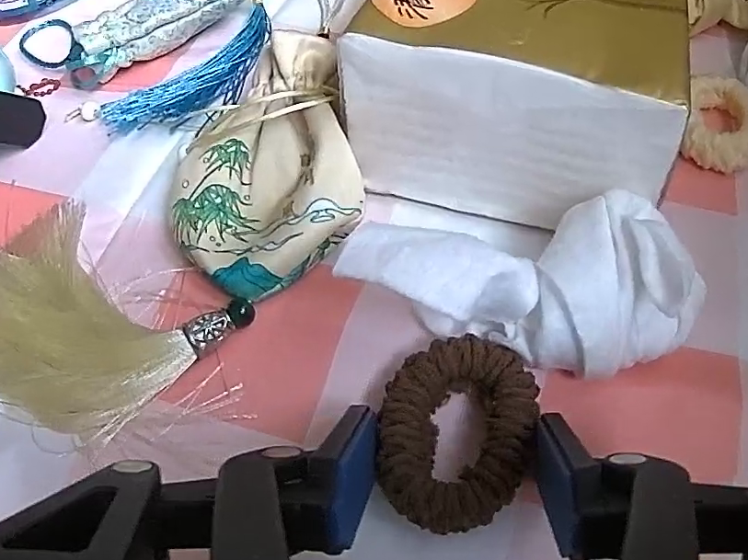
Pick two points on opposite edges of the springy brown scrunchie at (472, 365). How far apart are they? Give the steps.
Real span ≈ 4.7 cm
Edges: (435, 531), (475, 336)
Span in the image = √((475 − 435)² + (531 − 336)²) = 199 px
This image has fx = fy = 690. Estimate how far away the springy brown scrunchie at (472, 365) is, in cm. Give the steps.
Depth = focal length × real span ÷ span in the image = 690 × 4.7 ÷ 199 = 16.3 cm
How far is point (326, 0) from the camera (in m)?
0.289
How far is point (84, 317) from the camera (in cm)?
18.2
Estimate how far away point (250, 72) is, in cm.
25.9
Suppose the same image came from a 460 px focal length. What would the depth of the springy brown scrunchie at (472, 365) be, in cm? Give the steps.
Depth = focal length × real span ÷ span in the image = 460 × 4.7 ÷ 199 = 10.9 cm
